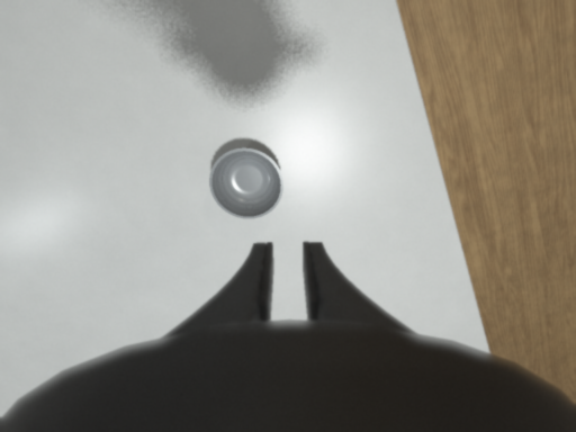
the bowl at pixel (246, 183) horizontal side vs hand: Left
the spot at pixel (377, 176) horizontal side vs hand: Right
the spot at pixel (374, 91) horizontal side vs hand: Right
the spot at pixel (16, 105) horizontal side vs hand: Left
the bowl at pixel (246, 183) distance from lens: 0.33m
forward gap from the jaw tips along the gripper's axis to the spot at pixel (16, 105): 0.25m
